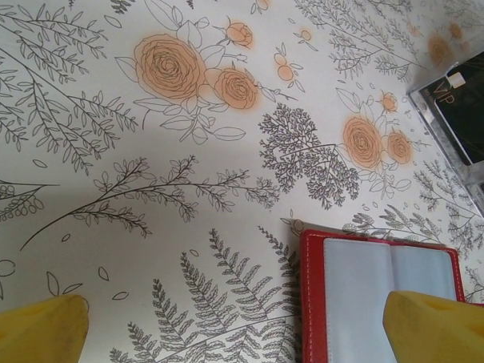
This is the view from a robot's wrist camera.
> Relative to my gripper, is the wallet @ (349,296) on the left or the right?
right
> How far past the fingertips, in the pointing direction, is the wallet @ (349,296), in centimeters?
around 6.6 cm
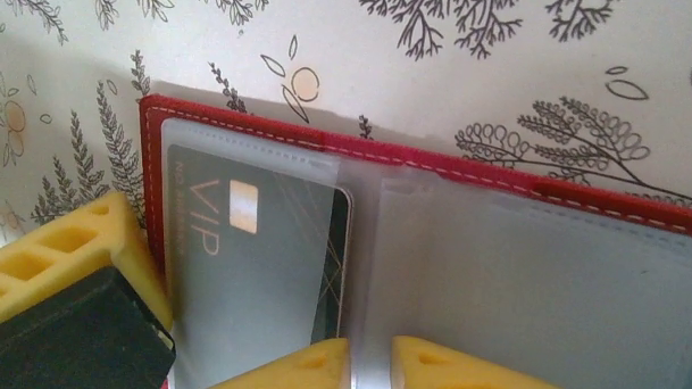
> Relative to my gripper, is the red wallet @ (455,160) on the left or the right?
right
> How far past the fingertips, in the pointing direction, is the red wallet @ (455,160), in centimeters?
around 0.9 cm
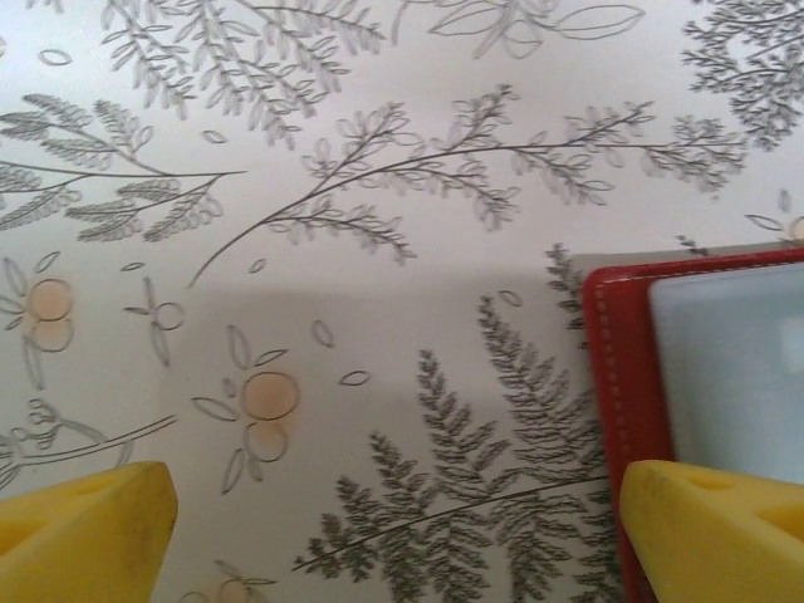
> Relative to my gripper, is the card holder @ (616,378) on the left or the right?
right
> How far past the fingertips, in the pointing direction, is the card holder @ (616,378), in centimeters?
around 1.7 cm
